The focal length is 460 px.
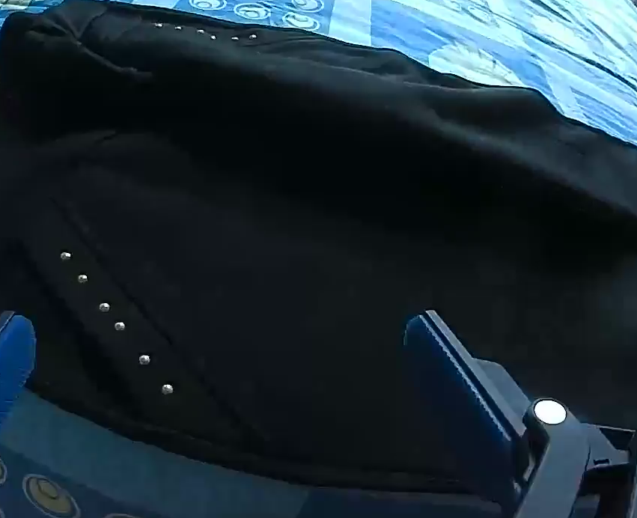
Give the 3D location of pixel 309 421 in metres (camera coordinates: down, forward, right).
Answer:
(0.071, 0.193, -0.001)

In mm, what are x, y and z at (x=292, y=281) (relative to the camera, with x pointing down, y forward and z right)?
(11, 229, -13)

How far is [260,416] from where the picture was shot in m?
0.187

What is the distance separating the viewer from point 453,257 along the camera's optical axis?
26.6 centimetres

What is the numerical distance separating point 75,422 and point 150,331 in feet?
0.176

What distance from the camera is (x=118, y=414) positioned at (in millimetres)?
168

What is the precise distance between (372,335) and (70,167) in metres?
0.184

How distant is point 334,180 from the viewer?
26.8 centimetres

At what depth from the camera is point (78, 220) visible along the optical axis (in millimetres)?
208

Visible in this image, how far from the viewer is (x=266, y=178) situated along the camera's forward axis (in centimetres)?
25.6

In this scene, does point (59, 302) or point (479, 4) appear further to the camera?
point (479, 4)

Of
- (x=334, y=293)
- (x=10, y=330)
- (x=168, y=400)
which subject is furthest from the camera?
(x=334, y=293)

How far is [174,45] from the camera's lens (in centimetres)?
25.7

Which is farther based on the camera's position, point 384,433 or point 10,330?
point 384,433

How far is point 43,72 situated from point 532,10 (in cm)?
71.3

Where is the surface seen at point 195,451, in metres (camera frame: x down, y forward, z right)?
(0.080, 0.171, -0.046)

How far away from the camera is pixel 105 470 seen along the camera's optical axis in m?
0.173

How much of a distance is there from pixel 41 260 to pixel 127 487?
0.379ft

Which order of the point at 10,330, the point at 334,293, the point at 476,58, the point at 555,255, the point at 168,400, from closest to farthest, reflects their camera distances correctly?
1. the point at 10,330
2. the point at 168,400
3. the point at 334,293
4. the point at 555,255
5. the point at 476,58

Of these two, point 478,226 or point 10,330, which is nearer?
point 10,330

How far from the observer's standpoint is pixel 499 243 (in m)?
0.283

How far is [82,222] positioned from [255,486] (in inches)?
5.97

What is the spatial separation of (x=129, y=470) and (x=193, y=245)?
11.4cm
